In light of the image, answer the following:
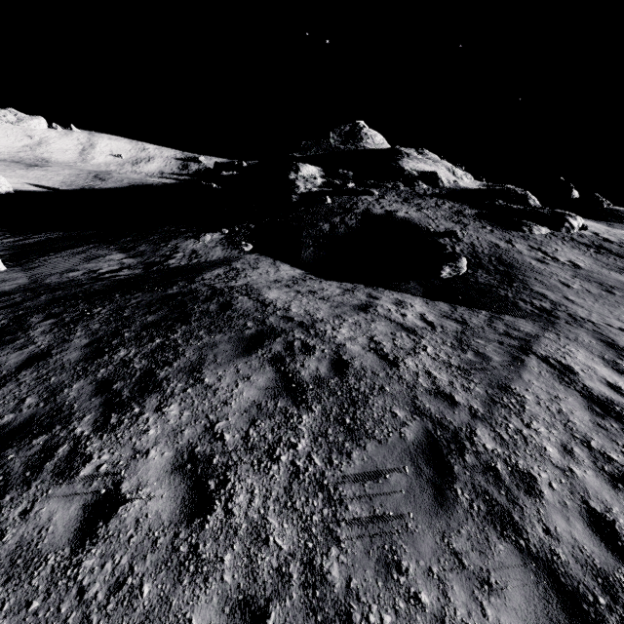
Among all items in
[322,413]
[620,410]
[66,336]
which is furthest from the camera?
[66,336]

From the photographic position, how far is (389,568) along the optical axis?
3.18m

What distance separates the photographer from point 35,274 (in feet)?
40.9

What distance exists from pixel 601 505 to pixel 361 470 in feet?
10.1

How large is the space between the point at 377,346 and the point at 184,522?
4.85 metres

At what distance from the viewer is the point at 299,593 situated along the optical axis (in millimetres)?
2965

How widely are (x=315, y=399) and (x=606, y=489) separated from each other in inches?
164

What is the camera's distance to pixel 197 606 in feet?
9.20

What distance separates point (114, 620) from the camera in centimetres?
267

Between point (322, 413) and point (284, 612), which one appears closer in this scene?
point (284, 612)

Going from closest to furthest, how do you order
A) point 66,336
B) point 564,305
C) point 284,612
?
point 284,612, point 66,336, point 564,305

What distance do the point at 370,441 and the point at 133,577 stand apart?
3.10 meters

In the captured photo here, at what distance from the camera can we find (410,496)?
12.7ft

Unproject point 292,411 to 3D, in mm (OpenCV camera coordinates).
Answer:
(-305, 1604, 5008)

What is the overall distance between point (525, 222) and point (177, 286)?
23335 mm

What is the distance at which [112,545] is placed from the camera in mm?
3154

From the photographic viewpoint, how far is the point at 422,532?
3496 millimetres

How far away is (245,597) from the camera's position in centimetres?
290

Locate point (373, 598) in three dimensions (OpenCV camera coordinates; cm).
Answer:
(59, 272, 297)

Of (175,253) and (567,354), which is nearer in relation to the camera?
(567,354)

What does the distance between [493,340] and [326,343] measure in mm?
4504

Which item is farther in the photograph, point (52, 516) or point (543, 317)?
point (543, 317)

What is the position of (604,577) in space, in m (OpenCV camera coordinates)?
(3.10, 2.81, 3.30)
